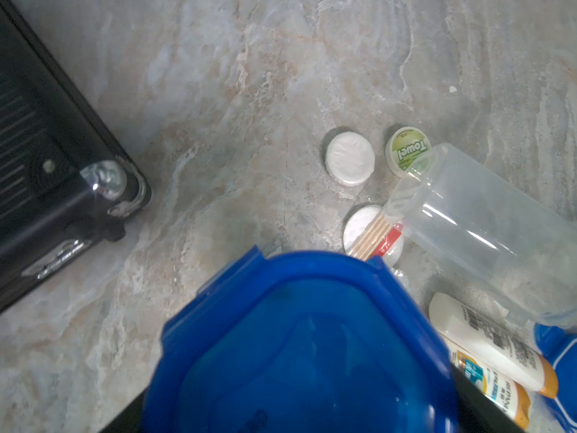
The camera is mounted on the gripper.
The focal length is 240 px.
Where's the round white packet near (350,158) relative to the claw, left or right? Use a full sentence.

Relative to the gripper, the round white packet near (350,158) is on the right.

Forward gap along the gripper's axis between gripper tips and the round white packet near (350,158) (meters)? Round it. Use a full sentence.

The forward distance from the fingertips along the gripper's pointing direction to the round white packet near (350,158) is 0.16 m.

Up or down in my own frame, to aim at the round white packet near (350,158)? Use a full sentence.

To point straight at the round white packet near (350,158), the robot's hand shifts in its camera picture up.

